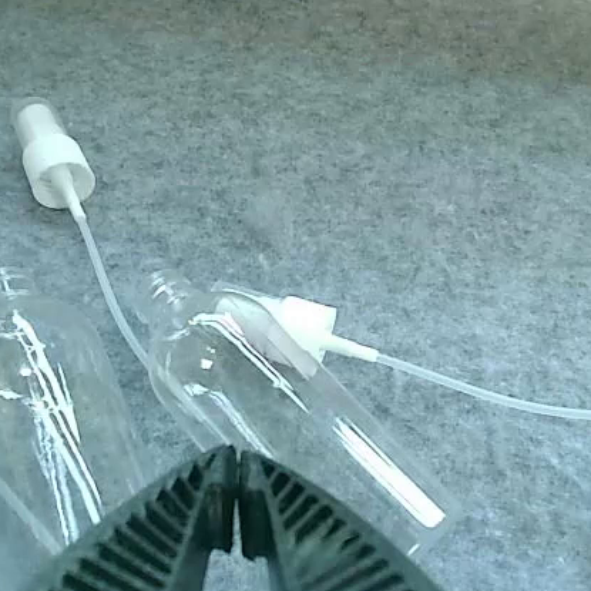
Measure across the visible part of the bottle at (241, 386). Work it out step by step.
Physical size ≈ 12.4 cm
Edges: (140, 292), (416, 549)
Apparent size = √((416 − 140)² + (549 − 292)²) = 377 px
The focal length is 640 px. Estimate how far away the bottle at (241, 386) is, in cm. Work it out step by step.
Distance from the camera = focal length × physical size / apparent size = 640 × 12.4 / 377 = 21.1 cm
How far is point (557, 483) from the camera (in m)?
0.201
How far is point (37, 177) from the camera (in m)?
0.230
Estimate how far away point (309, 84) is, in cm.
30.6
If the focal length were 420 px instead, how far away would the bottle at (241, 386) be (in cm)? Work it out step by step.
Distance from the camera = focal length × physical size / apparent size = 420 × 12.4 / 377 = 13.8 cm
